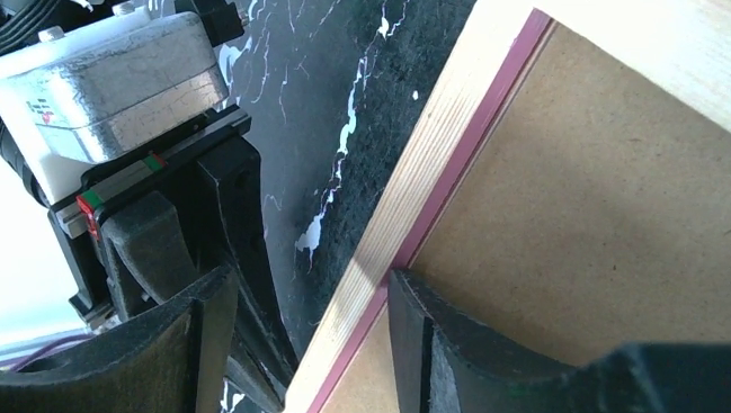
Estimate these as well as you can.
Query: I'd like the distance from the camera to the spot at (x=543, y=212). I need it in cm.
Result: 12 centimetres
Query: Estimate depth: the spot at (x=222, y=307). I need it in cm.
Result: 13 centimetres
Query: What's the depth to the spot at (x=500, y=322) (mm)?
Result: 129 millimetres
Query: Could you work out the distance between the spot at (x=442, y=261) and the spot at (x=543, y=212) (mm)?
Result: 36 millimetres
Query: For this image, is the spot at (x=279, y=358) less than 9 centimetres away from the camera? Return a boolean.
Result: False
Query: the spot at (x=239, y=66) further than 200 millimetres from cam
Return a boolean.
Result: True
